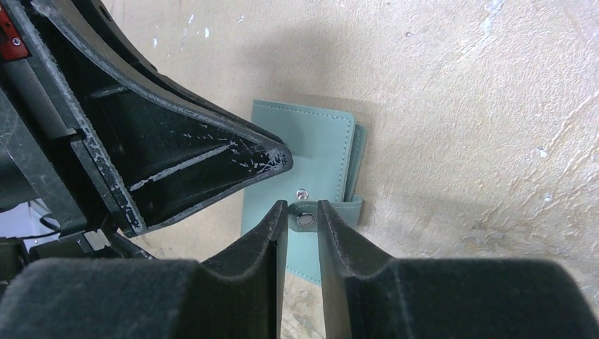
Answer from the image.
Sideways, where's the card holder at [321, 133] compared to the fingertips (cm)?
right 1.0 cm
After going 2 cm forward, am I still short of the card holder? Yes or no?
yes
